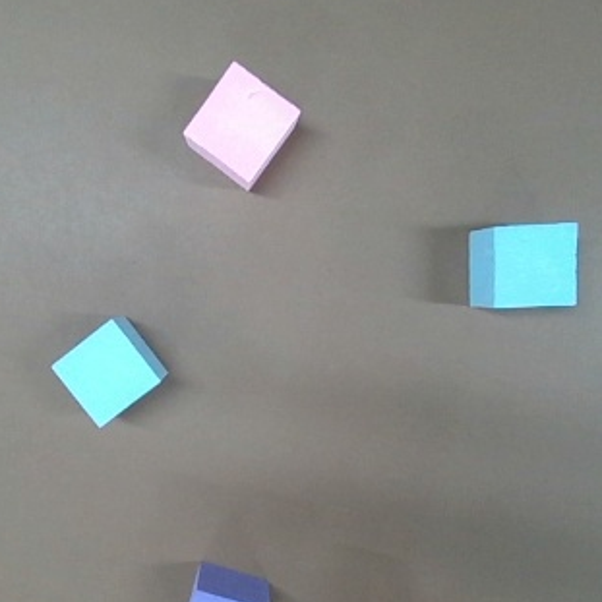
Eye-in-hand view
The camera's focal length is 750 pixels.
[request] Between the claim that the pink block at (242, 124) is further left than the light blue block at (111, 368) and the claim that the light blue block at (111, 368) is further left than the pink block at (242, 124), which is mistaken, the first claim or the second claim?
[reply] the first claim
[request] On a mirror-reversed display of this view, which side of the purple cube at (231, 601) would the light blue block at (111, 368) show up on, right or left?
[reply] right
[request] Compared with the purple cube at (231, 601), does the pink block at (242, 124) have more room between it and the photo's top edge?
[reply] no
